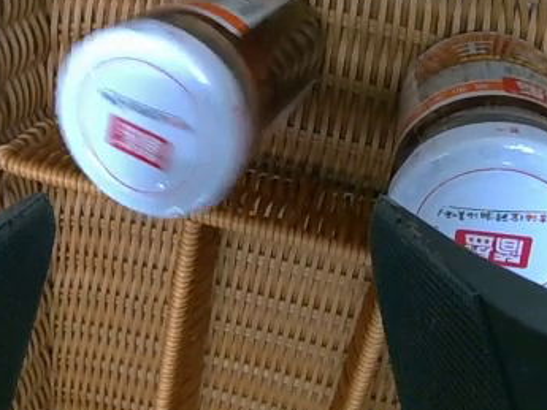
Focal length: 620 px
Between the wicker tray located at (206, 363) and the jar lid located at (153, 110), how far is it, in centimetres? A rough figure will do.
22 centimetres
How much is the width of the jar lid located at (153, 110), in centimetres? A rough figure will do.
6 centimetres
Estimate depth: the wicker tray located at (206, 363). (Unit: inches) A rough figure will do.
14 inches
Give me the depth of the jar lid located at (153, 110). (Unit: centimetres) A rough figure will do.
18 centimetres
